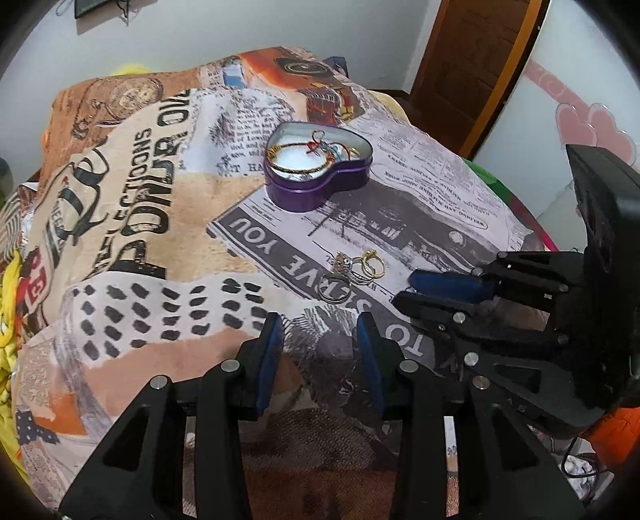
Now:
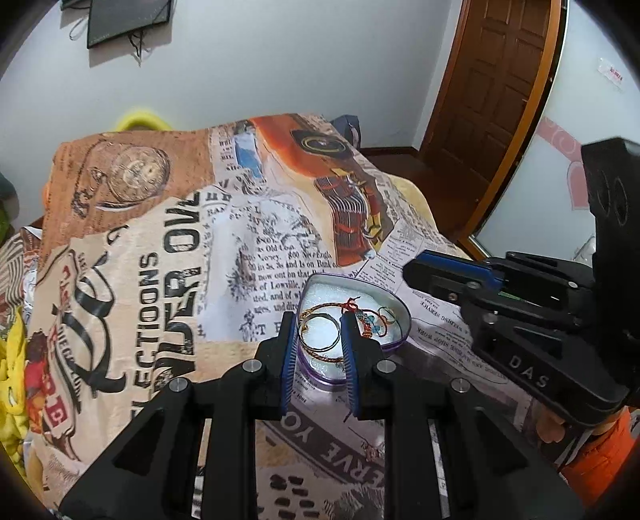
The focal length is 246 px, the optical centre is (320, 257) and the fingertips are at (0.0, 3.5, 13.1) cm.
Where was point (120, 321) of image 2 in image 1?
[111, 180]
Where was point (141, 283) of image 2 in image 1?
[134, 151]
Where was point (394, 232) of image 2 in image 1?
[365, 115]
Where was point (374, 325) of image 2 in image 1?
[337, 154]
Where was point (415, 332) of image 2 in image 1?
[382, 174]
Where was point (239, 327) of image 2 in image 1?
[216, 164]
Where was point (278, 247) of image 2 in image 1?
[256, 115]
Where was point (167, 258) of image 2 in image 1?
[159, 130]
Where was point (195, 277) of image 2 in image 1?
[181, 138]
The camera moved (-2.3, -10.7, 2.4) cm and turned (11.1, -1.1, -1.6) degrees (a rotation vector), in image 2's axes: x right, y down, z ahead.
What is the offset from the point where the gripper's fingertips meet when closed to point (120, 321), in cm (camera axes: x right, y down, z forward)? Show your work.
In image 1: (111, 180)
Lens distortion: too large to triangulate
Estimated depth ≈ 16.5 cm
Right of the camera ≈ -18.5 cm
Down from the camera ≈ 5.9 cm
Offset = (right, down, depth) − fingertips = (-18.5, 5.9, 16.5) − (0.0, 3.5, 13.1) = (-18.5, 2.4, 3.4) cm
Would closing now pinch that exact spot? no
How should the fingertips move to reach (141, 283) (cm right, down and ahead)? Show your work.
In image 1: (134, 151)
Lens distortion: too large to triangulate
Estimated depth ≈ 19.2 cm
Right of the camera ≈ -17.5 cm
Down from the camera ≈ 2.4 cm
Offset = (right, down, depth) − fingertips = (-17.5, 2.4, 19.2) − (0.0, 3.5, 13.1) = (-17.5, -1.1, 6.1) cm
Would closing now pinch that exact spot? no
